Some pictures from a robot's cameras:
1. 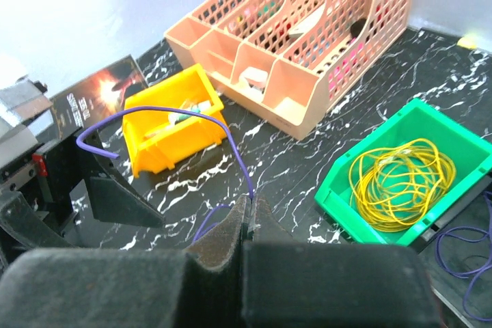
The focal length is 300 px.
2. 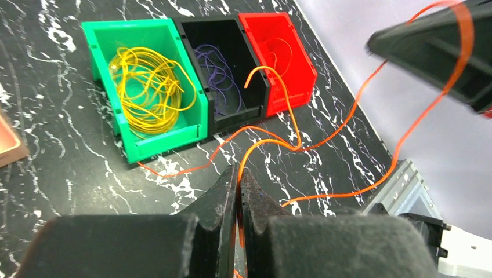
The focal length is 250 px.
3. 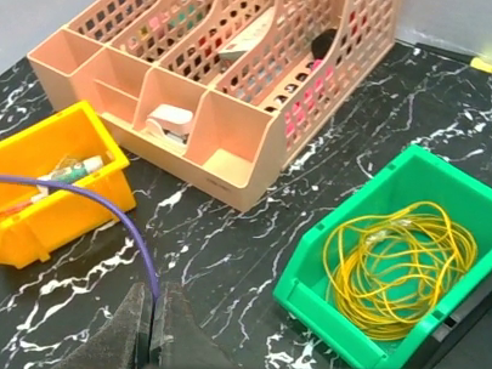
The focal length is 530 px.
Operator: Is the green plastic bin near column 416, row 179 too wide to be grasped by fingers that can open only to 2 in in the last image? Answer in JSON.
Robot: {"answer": true}
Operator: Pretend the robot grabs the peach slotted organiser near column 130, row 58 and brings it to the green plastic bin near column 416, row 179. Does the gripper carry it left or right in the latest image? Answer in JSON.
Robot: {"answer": "right"}
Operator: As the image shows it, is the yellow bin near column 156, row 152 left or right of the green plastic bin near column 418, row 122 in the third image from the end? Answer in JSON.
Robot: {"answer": "left"}
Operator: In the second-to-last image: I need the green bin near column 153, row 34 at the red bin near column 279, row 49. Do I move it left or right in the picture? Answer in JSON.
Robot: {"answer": "right"}
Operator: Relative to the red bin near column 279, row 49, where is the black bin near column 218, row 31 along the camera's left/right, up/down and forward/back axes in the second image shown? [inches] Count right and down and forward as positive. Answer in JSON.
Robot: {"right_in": -4.8, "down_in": 0.0, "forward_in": -3.3}
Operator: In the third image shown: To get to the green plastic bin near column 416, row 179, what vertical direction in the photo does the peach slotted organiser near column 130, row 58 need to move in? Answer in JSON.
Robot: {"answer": "down"}
